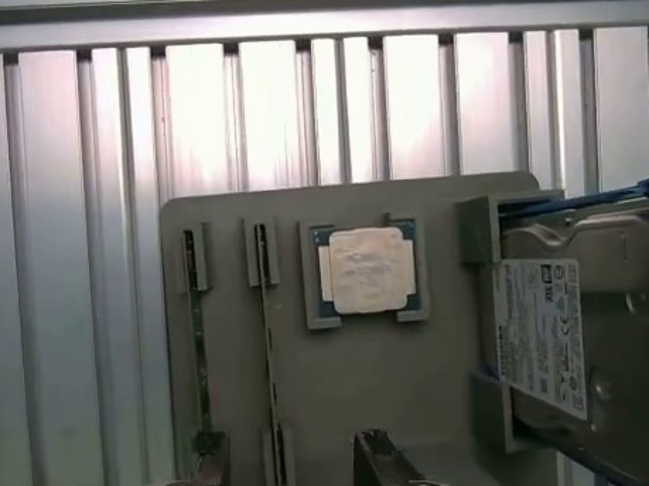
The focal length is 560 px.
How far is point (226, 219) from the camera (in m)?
0.30
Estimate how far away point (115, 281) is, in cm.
30.4
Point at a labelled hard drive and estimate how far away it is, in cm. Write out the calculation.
Position in the image: (595, 283)
Edges: (593, 205), (607, 475)
Span in pixels = √((607 − 593)² + (475 − 205)²) = 270 px
Real span ≈ 9.9 cm
Distance = focal length × real span ÷ span in pixels = 560 × 9.9 ÷ 270 = 20.5 cm
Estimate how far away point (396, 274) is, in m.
0.29
